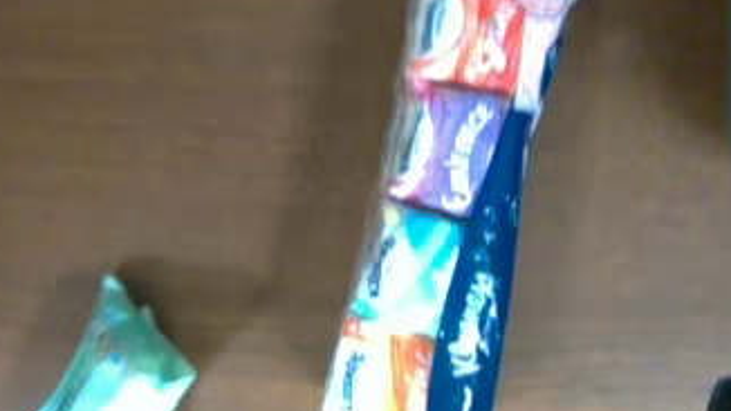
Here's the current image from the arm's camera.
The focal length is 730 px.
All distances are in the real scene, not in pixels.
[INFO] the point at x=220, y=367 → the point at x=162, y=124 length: 13.1 cm.
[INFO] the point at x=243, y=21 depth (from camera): 38.3 cm.
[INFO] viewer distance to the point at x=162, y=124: 38.5 cm.
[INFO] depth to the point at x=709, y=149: 37.0 cm.
